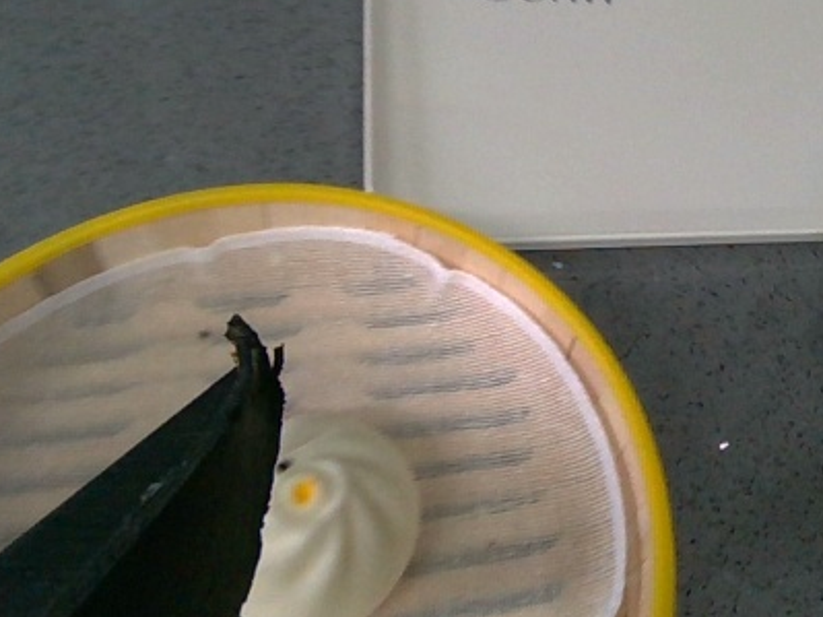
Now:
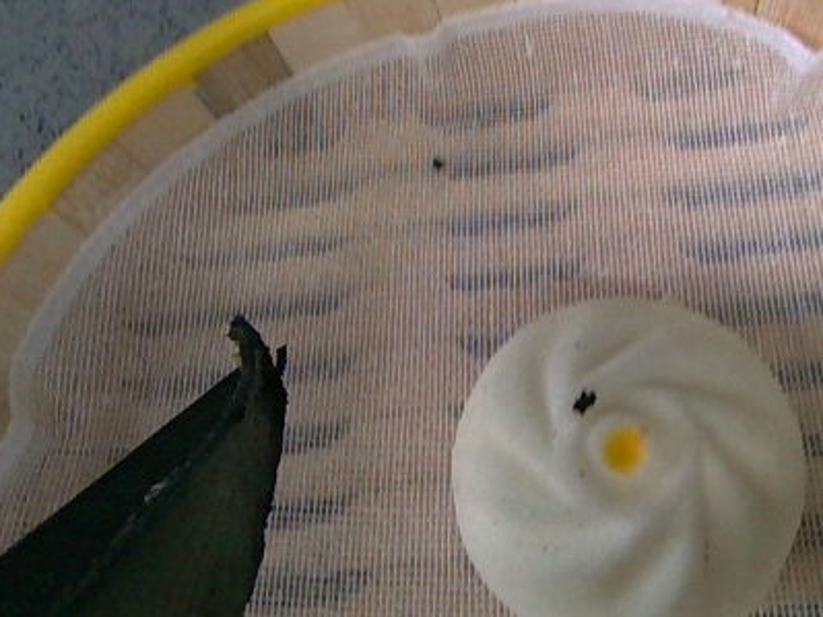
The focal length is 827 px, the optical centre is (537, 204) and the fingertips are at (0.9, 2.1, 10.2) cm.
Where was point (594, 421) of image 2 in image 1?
[287, 477]
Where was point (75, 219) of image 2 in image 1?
out of view
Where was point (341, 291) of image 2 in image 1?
[125, 420]
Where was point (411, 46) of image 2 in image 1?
[193, 255]
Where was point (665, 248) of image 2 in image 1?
[354, 391]
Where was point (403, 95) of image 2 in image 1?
[183, 287]
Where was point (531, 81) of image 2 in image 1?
[275, 281]
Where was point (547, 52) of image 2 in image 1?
[288, 263]
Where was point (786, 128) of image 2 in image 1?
[436, 317]
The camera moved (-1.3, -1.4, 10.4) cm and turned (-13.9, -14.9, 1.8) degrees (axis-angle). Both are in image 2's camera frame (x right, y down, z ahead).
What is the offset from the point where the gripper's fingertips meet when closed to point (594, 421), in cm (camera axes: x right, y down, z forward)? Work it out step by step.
Match in image 1: (287, 477)
Lens distortion: small
Corrected for the turn = (287, 477) rotated by (13.9, 14.9, -1.8) degrees = (521, 264)
Shift in y = 264 - 421 = -157 px
Pixels from centre = 264 - 204 = 60 px
Depth = (focal length · move down - pixels from centre · move ahead) / shift = (827 · (-1.4) - 60 · 10.4) / (-157) = (-1157.8 - 624) / (-157) = -1781.8 / (-157) = 11.3 cm
Right of the camera = (x - centre x) · depth / focal length = (594 - 537) · 11.3 / 827 = 0.8 cm
Down from the camera = (y - centre y) · depth / focal length = (421 - 204) · 11.3 / 827 = 3.0 cm
Offset = (right, down, depth) - fingertips = (0.8, 3.0, 11.3) - (0.9, 2.1, 10.2) = (-0.1, 0.9, 1.1) cm
Would closing now pinch that exact spot? maybe
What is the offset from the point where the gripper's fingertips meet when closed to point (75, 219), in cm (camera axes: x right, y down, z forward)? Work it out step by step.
Match in image 1: out of view, so can't triangulate
Depth ≈ 15.3 cm
Right of the camera ≈ -8.7 cm
Down from the camera ≈ 0.3 cm
Offset = (right, down, depth) - fingertips = (-8.7, 0.3, 15.3) - (0.9, 2.1, 10.2) = (-9.6, -1.8, 5.1) cm
Would closing now pinch that exact spot? no
